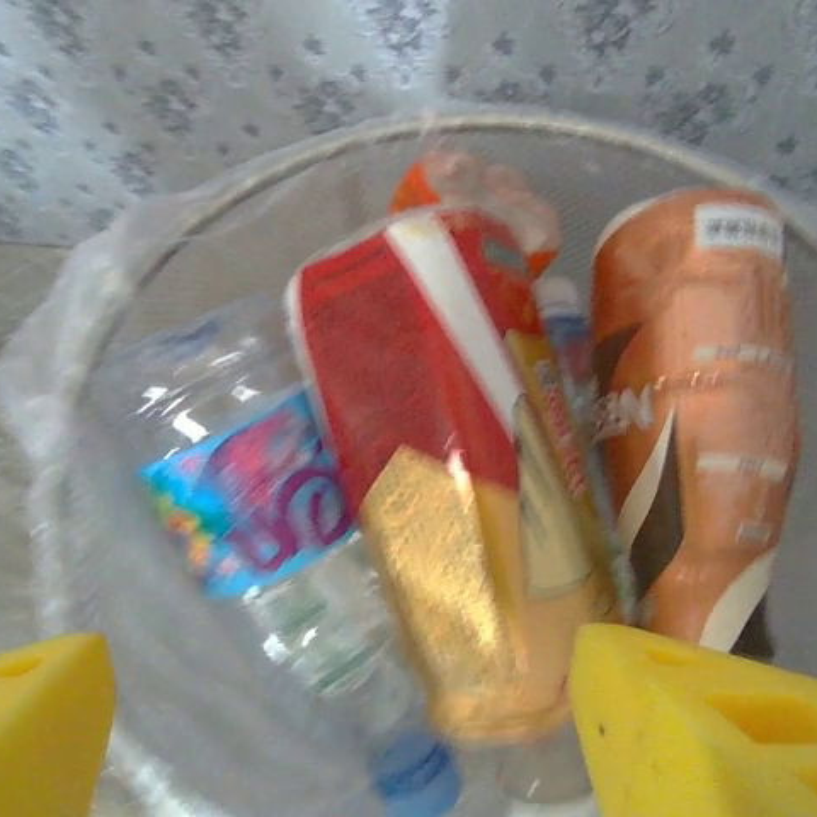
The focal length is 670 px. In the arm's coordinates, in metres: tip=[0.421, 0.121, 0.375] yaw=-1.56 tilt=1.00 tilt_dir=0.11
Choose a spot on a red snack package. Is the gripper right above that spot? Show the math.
Red snack package: pixel (417, 341)
Where the gripper would land: (430, 778)
Gap right in the image ≈ 0.015 m
Gap up in the image ≈ 0.086 m
Image right, in the arm's axes = (cos(yaw), sin(yaw)) = (cos(-1.56), sin(-1.56)) = (0.011, -1.000)
Image up, in the arm's axes = (-sin(yaw), cos(yaw)) = (1.000, 0.011)
Move = gap right × image right + gap up × image up = 0.015 × (0.011, -1.000) + 0.086 × (1.000, 0.011) = (0.086, -0.014) m
Target = tip + move = (0.421, 0.121) + (0.086, -0.014) = (0.507, 0.107) m
Length of the move = √(0.086² + (-0.014)²) = 0.087 m
Lined up (within 0.02 m)? 0.087 ≥ 0.02, so no
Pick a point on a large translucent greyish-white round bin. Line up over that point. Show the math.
Large translucent greyish-white round bin: pixel (213, 205)
Where the gripper would land: (430, 778)
Gap right in the image ≈ -0.055 m
Gap up in the image ≈ 0.178 m
Image right, in the arm's axes = (cos(yaw), sin(yaw)) = (cos(-1.56), sin(-1.56)) = (0.011, -1.000)
Image up, in the arm's axes = (-sin(yaw), cos(yaw)) = (1.000, 0.011)
Move = gap right × image right + gap up × image up = -0.055 × (0.011, -1.000) + 0.178 × (1.000, 0.011) = (0.177, 0.057) m
Target = tip + move = (0.421, 0.121) + (0.177, 0.057) = (0.598, 0.178) m
Length of the move = √(0.177² + 0.057²) = 0.186 m
Lined up before the move (within 0.02 m)? 0.186 ≥ 0.02, so no
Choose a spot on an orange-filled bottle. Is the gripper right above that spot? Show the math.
Orange-filled bottle: pixel (690, 392)
Where the gripper would land: (430, 778)
Gap right in the image ≈ 0.090 m
Gap up in the image ≈ 0.082 m
Image right, in the arm's axes = (cos(yaw), sin(yaw)) = (cos(-1.56), sin(-1.56)) = (0.011, -1.000)
Image up, in the arm's axes = (-sin(yaw), cos(yaw)) = (1.000, 0.011)
Move = gap right × image right + gap up × image up = 0.090 × (0.011, -1.000) + 0.082 × (1.000, 0.011) = (0.083, -0.089) m
Target = tip + move = (0.421, 0.121) + (0.083, -0.089) = (0.504, 0.032) m
Length of the move = √(0.083² + (-0.089)²) = 0.122 m
Lined up (within 0.02 m)? 0.122 ≥ 0.02, so no
